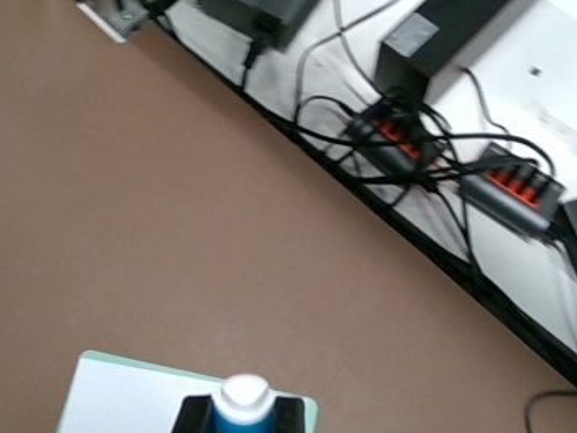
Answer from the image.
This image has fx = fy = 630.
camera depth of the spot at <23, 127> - 65.6 centimetres.
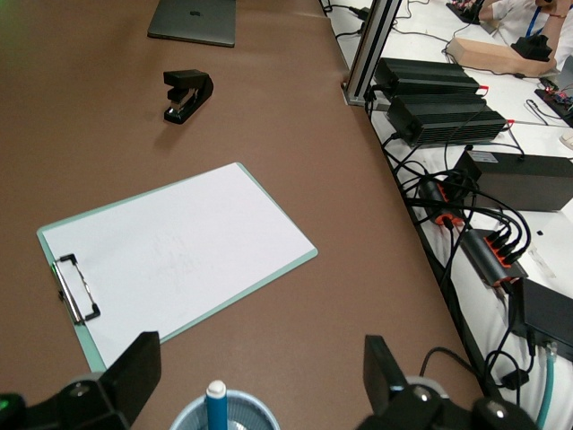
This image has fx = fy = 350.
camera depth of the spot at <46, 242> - 43.9 centimetres.
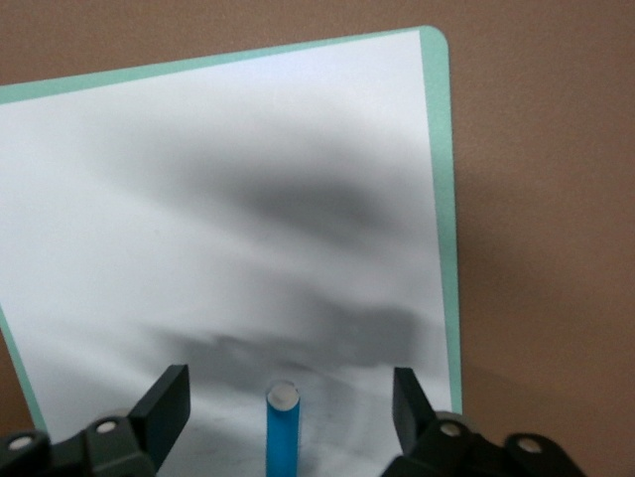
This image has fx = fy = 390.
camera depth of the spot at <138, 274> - 17.8 centimetres.
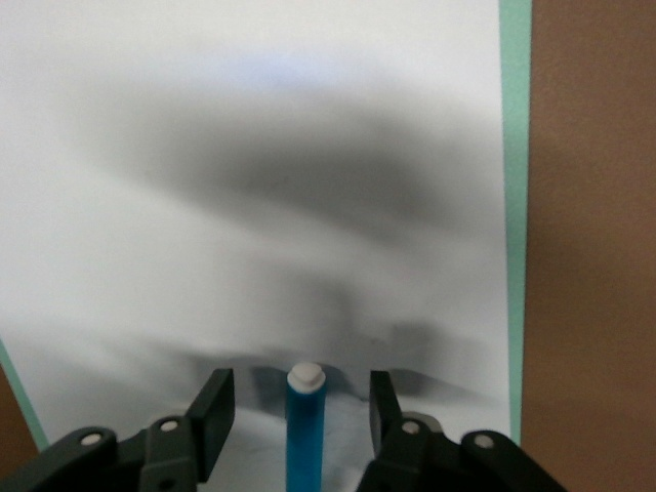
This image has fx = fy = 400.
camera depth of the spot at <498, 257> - 14.6 centimetres.
